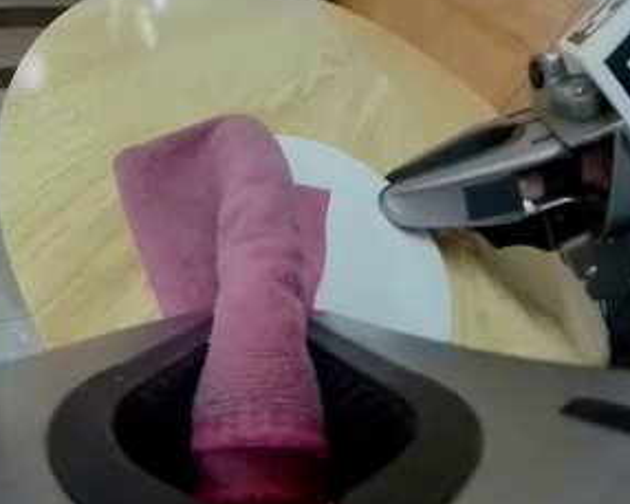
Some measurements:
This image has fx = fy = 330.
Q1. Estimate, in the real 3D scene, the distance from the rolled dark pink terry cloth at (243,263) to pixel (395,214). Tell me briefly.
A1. Best guess: 124 mm.

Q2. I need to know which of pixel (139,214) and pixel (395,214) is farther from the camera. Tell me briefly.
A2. It's pixel (395,214).

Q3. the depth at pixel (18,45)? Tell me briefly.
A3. Approximately 801 mm.

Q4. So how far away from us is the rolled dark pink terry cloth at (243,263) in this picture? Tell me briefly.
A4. Maybe 102 mm.

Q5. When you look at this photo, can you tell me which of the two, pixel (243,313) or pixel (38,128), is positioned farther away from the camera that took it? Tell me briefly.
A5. My answer is pixel (38,128).

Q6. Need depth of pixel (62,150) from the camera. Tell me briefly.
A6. It's roughly 134 mm from the lens.

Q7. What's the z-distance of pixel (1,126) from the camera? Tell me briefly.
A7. 118 mm.

